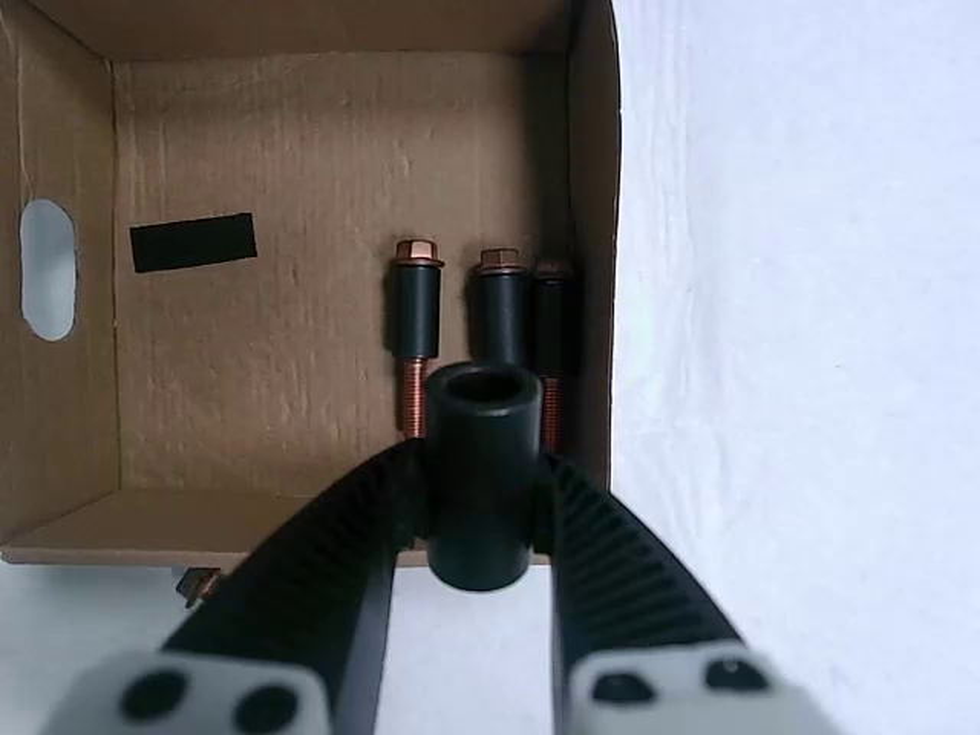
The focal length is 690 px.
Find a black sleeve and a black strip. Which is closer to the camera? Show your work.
Black sleeve: pixel (483, 499), depth ≈ 12.4 cm
Black strip: pixel (190, 241), depth ≈ 26.4 cm
Depths: 12.4 < 26.4
Closer to the camera: black sleeve
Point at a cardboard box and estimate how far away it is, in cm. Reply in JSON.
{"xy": [590, 231], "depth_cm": 23.0}
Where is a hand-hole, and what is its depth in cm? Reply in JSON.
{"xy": [45, 270], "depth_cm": 27.1}
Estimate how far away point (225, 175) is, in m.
0.263
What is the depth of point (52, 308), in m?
0.272
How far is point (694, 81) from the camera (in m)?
0.256
